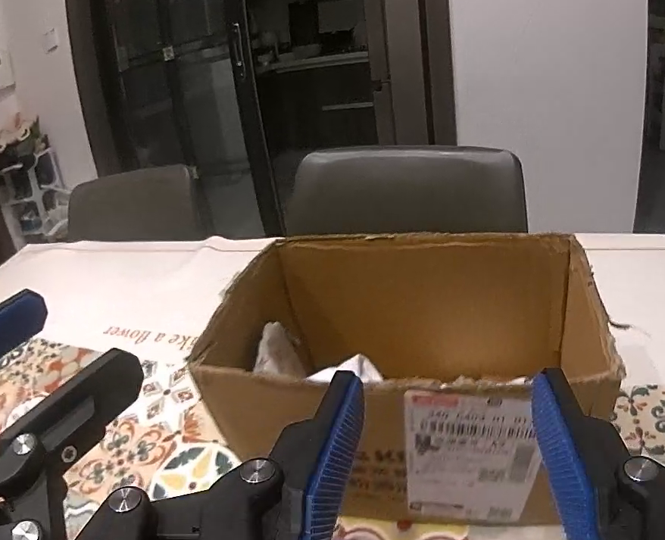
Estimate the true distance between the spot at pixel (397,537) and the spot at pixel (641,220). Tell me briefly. Roughly 2279mm in a straight line.
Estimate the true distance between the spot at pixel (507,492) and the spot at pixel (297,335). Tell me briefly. Roughly 214mm in a straight line.
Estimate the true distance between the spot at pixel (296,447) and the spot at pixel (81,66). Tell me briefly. Roughly 2119mm in a straight line.
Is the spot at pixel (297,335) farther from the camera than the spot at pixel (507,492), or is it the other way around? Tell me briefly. I think the spot at pixel (297,335).
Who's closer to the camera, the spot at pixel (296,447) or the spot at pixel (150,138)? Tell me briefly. the spot at pixel (296,447)
